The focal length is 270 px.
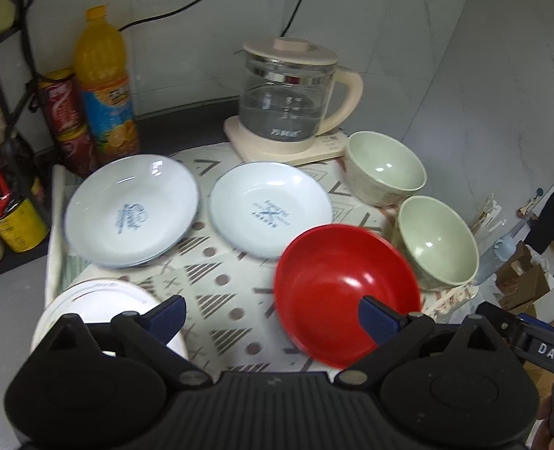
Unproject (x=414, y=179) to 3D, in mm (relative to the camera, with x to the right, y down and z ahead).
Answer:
(237, -81, 427)

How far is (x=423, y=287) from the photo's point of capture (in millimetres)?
330

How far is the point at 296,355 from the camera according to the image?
11.08 inches

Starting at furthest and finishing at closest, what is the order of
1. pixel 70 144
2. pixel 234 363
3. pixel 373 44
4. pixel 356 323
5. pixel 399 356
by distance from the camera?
pixel 373 44 → pixel 70 144 → pixel 356 323 → pixel 234 363 → pixel 399 356

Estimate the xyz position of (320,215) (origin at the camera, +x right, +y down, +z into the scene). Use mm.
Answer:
(61, -14, 386)

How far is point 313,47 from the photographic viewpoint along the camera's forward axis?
37.7 cm

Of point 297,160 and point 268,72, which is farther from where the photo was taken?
point 297,160

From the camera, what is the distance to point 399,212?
340 mm

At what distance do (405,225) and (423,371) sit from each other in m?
0.368

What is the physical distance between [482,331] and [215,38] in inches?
20.53

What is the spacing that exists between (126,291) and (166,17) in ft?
1.285

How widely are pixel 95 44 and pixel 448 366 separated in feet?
1.425

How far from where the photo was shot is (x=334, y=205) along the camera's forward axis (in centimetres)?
42.5

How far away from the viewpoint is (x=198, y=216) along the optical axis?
0.374 meters

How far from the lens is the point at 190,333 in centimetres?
27.5

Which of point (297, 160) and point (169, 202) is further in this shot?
point (297, 160)

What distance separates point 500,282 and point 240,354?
1.235 metres

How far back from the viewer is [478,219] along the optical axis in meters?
0.619

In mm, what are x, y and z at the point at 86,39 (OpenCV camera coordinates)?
(-249, -248, 229)

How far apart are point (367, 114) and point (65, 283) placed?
86.8 cm

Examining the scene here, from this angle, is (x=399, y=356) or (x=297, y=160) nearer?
(x=399, y=356)

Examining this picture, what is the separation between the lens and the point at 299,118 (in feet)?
1.284

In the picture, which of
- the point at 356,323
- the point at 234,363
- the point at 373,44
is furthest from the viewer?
the point at 373,44
